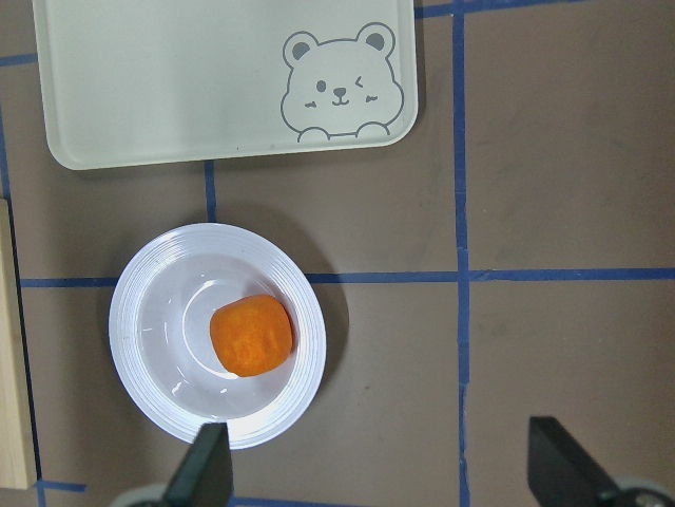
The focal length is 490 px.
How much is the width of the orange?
7.0 centimetres
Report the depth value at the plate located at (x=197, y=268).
48.2 centimetres
